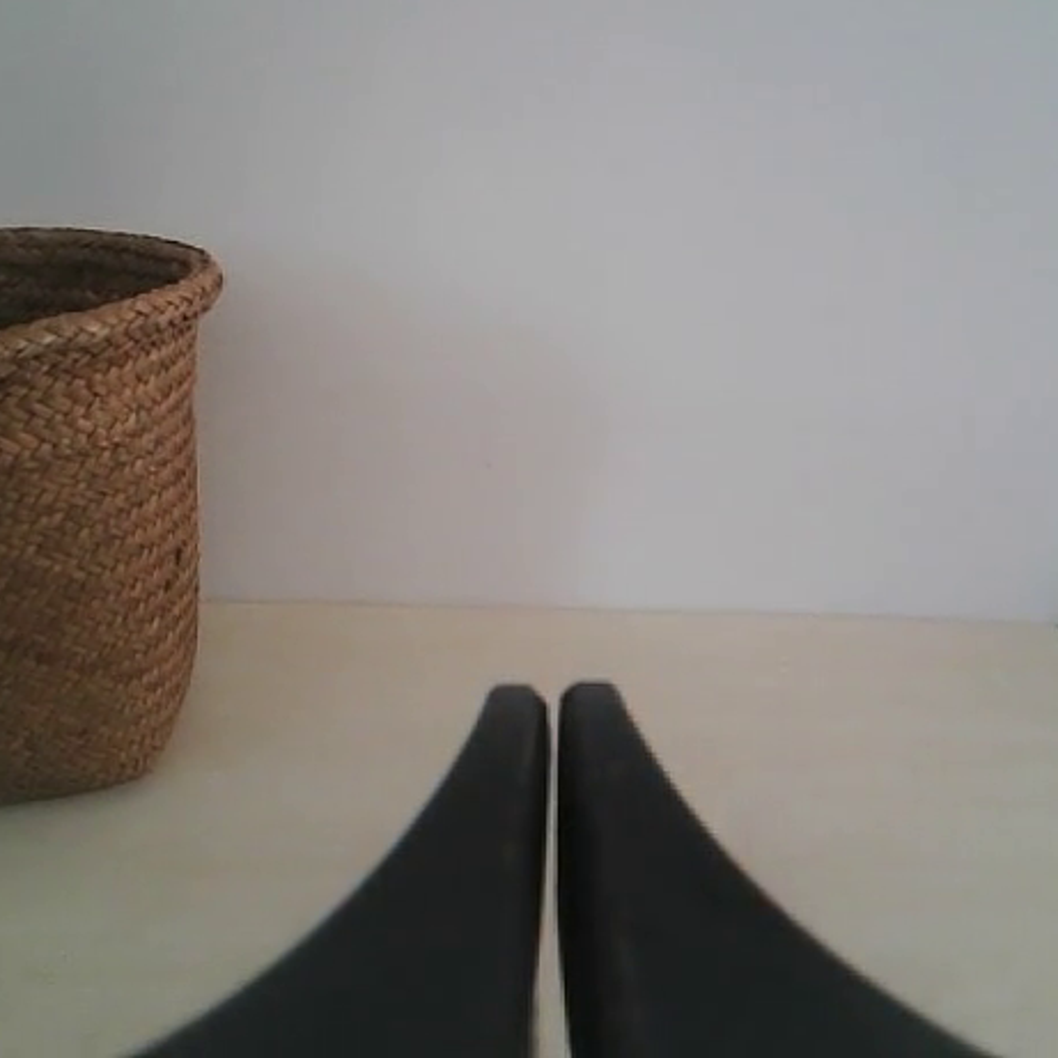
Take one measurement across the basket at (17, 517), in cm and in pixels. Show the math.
Physical span ~ 30.6 cm
Opposite edges: (29, 230), (29, 799)
Apparent span = 799 - 230 = 569 px
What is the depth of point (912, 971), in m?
0.47
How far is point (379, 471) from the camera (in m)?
0.71
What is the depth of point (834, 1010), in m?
0.06
